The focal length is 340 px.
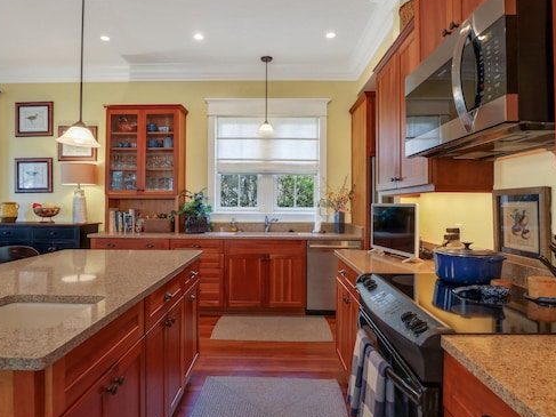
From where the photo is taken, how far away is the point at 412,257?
2.27m

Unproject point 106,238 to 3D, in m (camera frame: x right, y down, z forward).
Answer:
(-1.95, 0.33, 3.80)

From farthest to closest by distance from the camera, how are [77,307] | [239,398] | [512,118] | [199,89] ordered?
[199,89]
[239,398]
[77,307]
[512,118]

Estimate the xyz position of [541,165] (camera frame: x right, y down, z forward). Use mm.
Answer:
(1128, -188, 1500)

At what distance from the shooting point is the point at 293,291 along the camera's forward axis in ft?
12.4

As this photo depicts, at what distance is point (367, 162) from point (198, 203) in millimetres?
2025

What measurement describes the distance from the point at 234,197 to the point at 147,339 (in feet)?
10.1

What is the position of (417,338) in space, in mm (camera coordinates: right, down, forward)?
(420, 394, 1062)

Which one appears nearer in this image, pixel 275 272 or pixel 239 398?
pixel 239 398

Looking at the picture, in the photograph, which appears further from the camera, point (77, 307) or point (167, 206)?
point (167, 206)

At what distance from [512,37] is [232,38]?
3.11m

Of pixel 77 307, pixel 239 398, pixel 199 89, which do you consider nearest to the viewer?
pixel 77 307

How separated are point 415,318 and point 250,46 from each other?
3.52 m

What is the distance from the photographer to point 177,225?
13.5 feet

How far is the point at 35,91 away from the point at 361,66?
4233 mm

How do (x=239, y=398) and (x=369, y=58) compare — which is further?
(x=369, y=58)

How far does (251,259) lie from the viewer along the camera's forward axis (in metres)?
3.77

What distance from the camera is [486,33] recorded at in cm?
114

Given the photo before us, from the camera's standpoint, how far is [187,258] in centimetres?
223

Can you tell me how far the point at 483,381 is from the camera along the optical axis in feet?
2.66

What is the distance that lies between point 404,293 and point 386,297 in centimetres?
8

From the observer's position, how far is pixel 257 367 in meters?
2.64

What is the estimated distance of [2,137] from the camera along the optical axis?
4.37 metres
